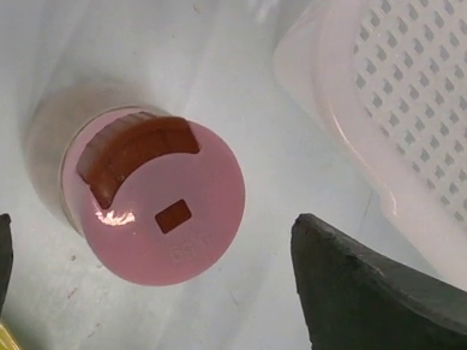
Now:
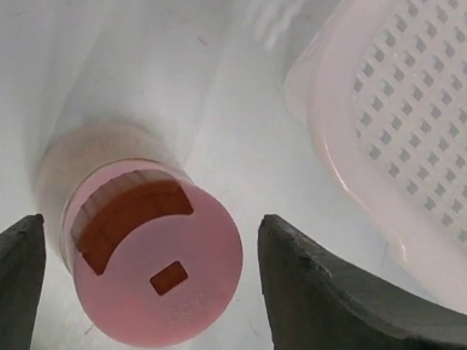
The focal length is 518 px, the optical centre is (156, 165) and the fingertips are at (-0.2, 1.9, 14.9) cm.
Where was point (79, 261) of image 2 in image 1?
[86, 196]
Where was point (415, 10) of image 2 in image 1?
out of view
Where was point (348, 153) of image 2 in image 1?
[348, 105]
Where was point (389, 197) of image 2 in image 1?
[382, 152]
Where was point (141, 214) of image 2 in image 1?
[148, 151]
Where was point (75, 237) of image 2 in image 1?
[81, 173]
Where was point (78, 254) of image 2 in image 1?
[85, 188]
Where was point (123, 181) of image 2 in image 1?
[130, 118]
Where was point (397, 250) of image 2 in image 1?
[388, 204]
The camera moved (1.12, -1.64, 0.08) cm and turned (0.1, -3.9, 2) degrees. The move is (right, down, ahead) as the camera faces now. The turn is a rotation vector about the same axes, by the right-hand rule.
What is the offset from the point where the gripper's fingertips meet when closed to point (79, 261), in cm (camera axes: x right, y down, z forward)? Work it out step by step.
Same point in image 1: (86, 196)
Lens distortion: small
With the camera's turn undone = (86, 196) rotated by (-0.1, 3.9, -2) degrees = (123, 198)
Disparity in y = 198 - 261 = -63 px
Pixels from centre = 198 - 165 = 33 px
Depth = (focal length · move down - pixels from centre · move ahead) / disparity = (518 · (-1.64) - 33 · 0.08) / (-63) = (-849.52 - 2.64) / (-63) = -852.16 / (-63) = 13.5 cm
Right of the camera = (x - centre x) · depth / focal length = (79 - 156) · 13.5 / 518 = -2.0 cm
Down from the camera = (y - centre y) · depth / focal length = (261 - 165) · 13.5 / 518 = 2.5 cm
Offset = (right, down, depth) - fingertips = (-2.0, 2.5, 13.5) - (-0.2, 1.9, 14.9) = (-1.8, 0.6, -1.4) cm
Would the fingertips close on that exact spot? yes
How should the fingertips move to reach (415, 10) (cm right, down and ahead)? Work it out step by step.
Same point in image 1: out of view, so can't triangulate
Depth by eye ≈ 26.0 cm
Right of the camera ≈ 13.2 cm
Down from the camera ≈ -7.9 cm
Offset = (right, down, depth) - fingertips = (13.2, -7.9, 26.0) - (-0.2, 1.9, 14.9) = (13.4, -9.8, 11.1) cm
Would the fingertips close on that exact spot? no
